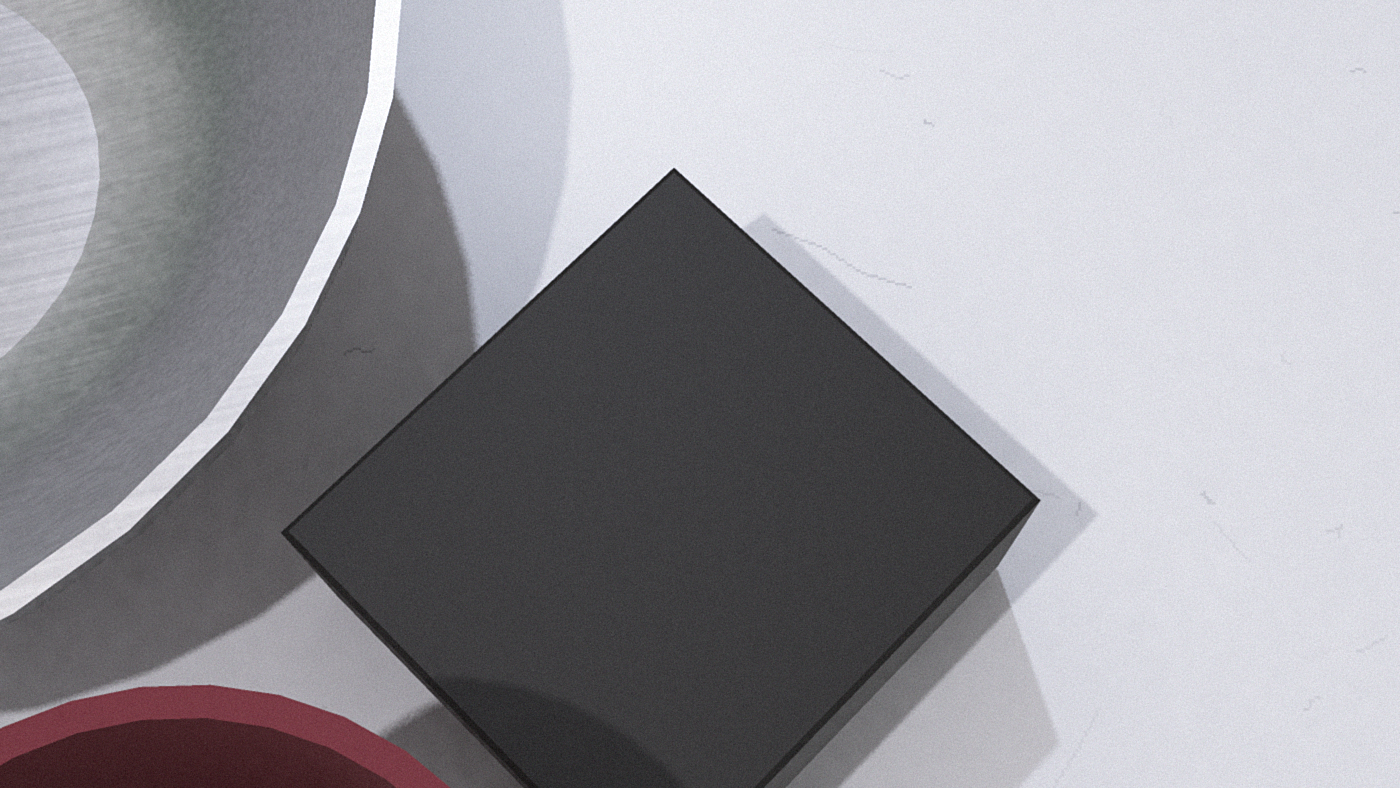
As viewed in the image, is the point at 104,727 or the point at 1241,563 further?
the point at 1241,563

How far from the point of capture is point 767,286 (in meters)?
0.24

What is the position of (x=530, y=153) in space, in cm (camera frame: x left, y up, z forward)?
(2.5, 3.6, 28.9)

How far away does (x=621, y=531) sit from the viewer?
23.3cm

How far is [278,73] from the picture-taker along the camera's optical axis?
0.893ft

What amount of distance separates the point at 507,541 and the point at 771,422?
35 mm

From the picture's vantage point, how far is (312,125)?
0.26m

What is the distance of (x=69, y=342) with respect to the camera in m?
0.28

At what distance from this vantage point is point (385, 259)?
0.28 meters

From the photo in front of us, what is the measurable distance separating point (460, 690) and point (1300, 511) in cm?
12.2

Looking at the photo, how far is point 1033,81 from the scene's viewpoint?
293 mm

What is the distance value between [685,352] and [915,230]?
60 millimetres

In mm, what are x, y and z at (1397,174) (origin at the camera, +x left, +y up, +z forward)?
(-103, 32, 288)

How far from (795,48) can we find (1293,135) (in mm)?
75

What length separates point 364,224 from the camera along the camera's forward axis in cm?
28.6

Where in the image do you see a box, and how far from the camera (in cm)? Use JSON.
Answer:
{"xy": [664, 518], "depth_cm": 23.3}

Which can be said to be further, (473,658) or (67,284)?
(67,284)

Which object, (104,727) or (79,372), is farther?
(79,372)
